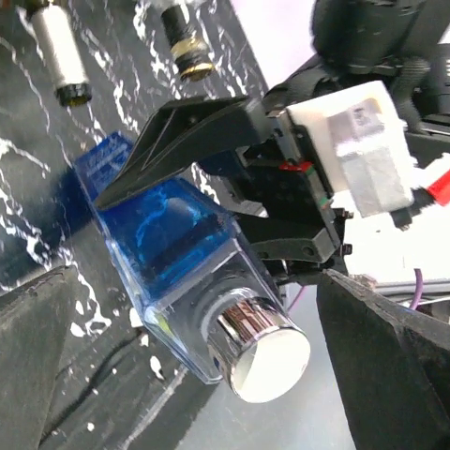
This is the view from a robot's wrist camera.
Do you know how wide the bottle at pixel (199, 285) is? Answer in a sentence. Edge to edge, the bottle at pixel (199, 285) spans 5.3cm.
